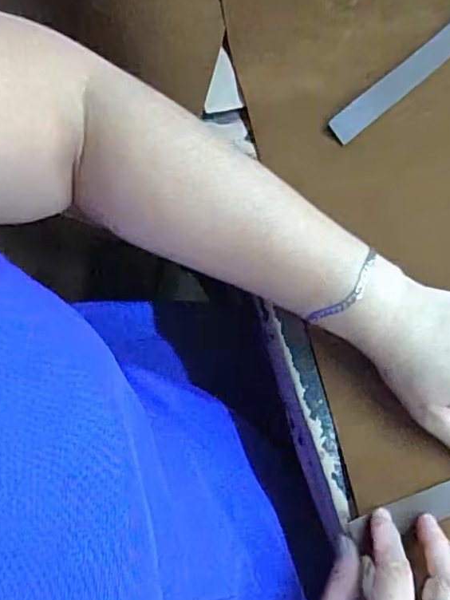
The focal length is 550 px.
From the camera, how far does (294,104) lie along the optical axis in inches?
16.73

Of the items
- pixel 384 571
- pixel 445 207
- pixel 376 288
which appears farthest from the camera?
pixel 445 207

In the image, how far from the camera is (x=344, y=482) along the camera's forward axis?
0.327 m

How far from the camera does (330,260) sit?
30.4 centimetres

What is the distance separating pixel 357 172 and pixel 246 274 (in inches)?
5.83

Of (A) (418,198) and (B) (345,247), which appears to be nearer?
(B) (345,247)

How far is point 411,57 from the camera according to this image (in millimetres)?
430

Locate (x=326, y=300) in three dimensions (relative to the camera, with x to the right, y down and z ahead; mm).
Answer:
(59, 1, 309)

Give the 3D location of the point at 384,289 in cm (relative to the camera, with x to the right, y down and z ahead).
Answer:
(9.3, -0.5, 30.9)

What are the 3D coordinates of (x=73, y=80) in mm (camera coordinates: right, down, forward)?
(-71, -104, 285)

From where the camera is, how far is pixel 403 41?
443 mm

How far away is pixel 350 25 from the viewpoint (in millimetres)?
458

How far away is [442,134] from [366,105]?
62 millimetres

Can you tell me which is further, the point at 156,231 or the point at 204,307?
the point at 204,307

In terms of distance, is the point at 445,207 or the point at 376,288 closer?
the point at 376,288

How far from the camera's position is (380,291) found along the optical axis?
30.8cm

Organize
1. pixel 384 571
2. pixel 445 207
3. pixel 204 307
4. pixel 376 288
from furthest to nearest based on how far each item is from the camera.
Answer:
pixel 204 307 > pixel 445 207 > pixel 376 288 > pixel 384 571

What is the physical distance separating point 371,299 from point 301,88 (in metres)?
0.207

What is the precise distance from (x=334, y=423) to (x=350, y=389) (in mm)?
24

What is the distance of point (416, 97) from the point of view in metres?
0.423

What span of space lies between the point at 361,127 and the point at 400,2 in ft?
0.432

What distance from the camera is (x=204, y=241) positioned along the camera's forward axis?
12.14 inches

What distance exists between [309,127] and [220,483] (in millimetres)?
263
